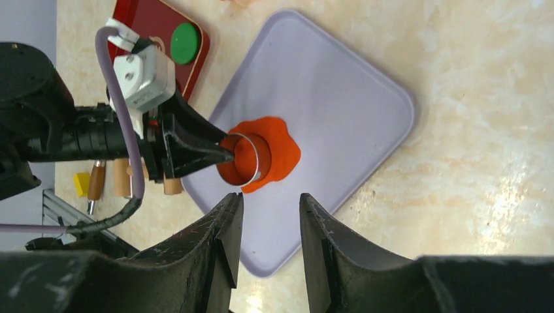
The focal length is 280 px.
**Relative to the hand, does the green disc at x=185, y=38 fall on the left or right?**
Left, no doubt.

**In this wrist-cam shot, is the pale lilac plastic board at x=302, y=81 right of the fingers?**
yes

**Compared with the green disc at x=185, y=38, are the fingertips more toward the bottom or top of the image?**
The fingertips are nearer the bottom of the image than the green disc at x=185, y=38.

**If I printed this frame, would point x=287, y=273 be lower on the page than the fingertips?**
Yes.

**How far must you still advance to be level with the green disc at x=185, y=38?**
Around 33.9 cm to go.

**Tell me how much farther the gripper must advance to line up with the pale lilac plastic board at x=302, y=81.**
I'd say 21.4 cm.

